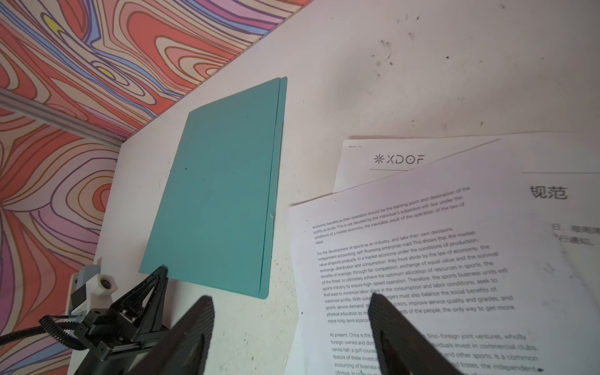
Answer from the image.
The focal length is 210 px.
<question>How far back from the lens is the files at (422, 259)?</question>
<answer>7.1 inches, roughly.</answer>
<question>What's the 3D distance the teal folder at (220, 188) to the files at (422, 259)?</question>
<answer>That's roughly 11.7 inches.</answer>
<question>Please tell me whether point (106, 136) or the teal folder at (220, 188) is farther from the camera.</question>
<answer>That's point (106, 136).</answer>
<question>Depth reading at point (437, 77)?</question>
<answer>8.4 inches, roughly.</answer>
